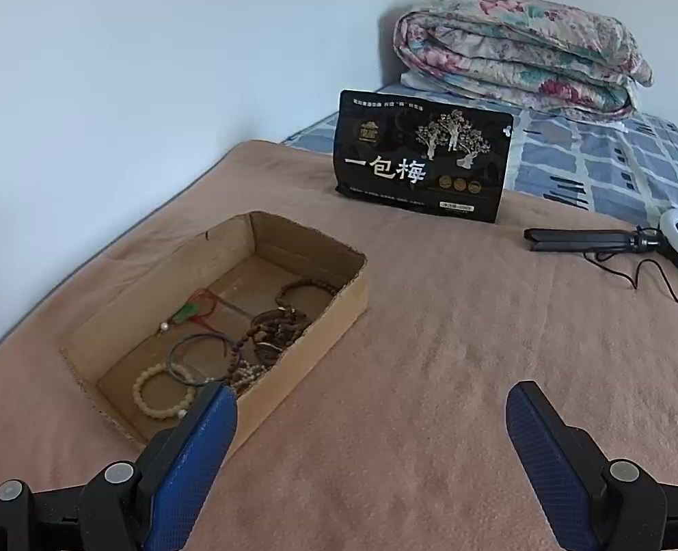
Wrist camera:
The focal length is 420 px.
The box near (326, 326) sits 13.5 inches from the camera.
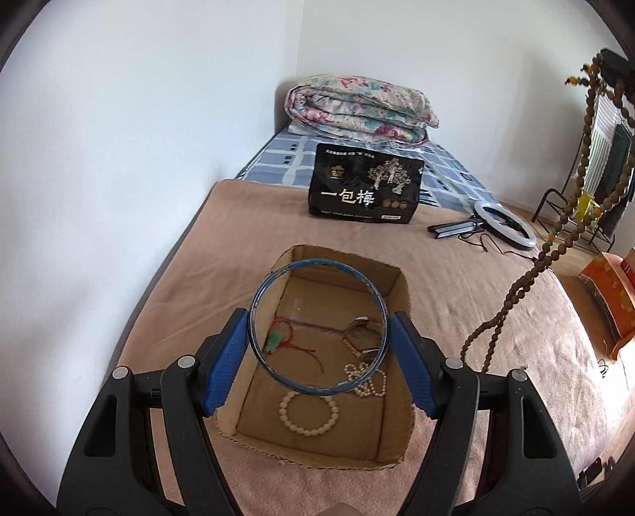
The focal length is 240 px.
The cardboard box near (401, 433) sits 6.7 inches from the camera.
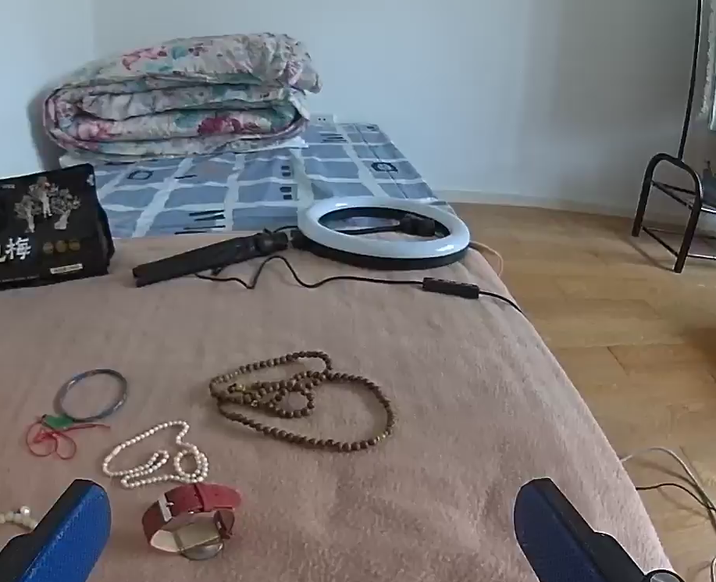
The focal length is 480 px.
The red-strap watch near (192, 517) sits 9.3 inches from the camera.
